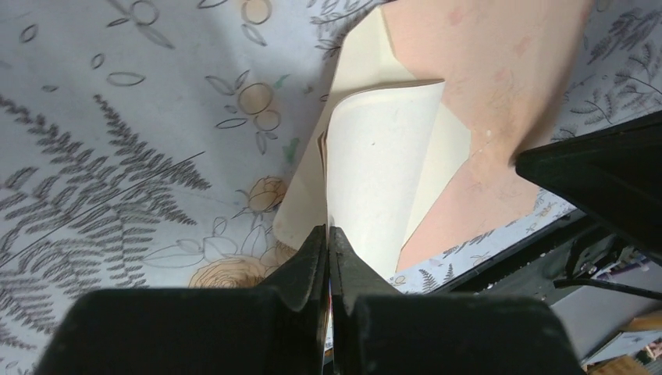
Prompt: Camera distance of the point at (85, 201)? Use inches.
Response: 4.7

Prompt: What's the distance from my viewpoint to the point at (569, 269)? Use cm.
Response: 33.0

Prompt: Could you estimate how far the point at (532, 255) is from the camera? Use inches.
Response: 11.6

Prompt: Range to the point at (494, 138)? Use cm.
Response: 18.6

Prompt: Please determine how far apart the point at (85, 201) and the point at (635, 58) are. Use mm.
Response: 287

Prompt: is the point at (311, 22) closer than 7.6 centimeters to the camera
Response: no

